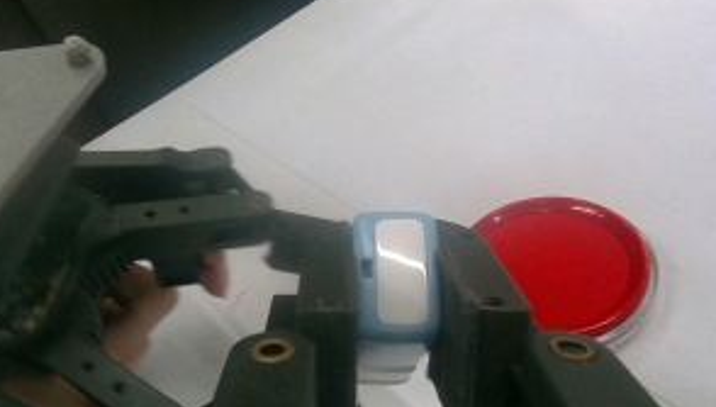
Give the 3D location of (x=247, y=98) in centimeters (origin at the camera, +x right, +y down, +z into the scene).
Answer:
(-9.2, -8.6, 44.2)

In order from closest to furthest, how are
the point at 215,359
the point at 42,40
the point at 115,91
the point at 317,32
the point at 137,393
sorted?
the point at 137,393 → the point at 215,359 → the point at 317,32 → the point at 42,40 → the point at 115,91

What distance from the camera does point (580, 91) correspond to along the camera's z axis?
318 mm

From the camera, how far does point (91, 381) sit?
127mm

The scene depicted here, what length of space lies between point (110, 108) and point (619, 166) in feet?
3.658

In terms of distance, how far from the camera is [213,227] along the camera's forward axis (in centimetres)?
16.2

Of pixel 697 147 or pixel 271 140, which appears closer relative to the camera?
pixel 697 147

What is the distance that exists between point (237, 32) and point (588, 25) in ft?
3.107

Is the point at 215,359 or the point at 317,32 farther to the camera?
the point at 317,32

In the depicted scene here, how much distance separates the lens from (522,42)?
14.86 inches

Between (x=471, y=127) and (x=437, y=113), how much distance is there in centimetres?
3.0

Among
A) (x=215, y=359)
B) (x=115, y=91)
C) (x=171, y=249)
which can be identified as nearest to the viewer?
(x=171, y=249)

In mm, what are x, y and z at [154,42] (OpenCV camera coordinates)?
(-426, -335, 1113)

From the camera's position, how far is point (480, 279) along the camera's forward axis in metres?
0.081

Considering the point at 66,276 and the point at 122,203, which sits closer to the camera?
the point at 66,276

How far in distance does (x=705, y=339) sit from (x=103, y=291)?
20.6 centimetres

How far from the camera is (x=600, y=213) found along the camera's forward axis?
226mm

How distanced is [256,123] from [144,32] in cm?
82.8

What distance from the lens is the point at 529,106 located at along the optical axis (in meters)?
0.323

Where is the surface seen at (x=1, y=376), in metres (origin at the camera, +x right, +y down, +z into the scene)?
(-0.087, 0.042, 0.123)

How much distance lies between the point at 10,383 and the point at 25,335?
0.039 ft

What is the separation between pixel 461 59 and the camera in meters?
0.386

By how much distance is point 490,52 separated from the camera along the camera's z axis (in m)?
0.381
